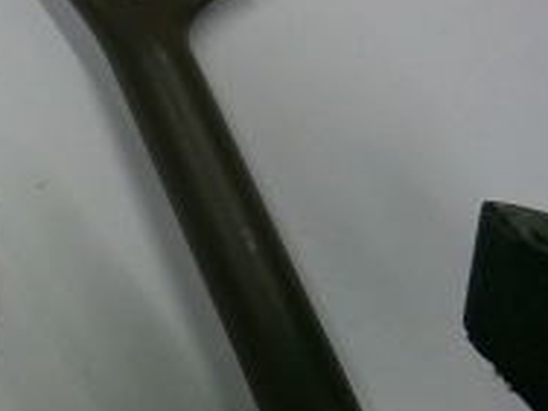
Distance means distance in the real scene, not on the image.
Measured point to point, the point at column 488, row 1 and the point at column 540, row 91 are 0.028m apart.
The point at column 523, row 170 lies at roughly 0.170m from the camera.
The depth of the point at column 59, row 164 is 0.141m.
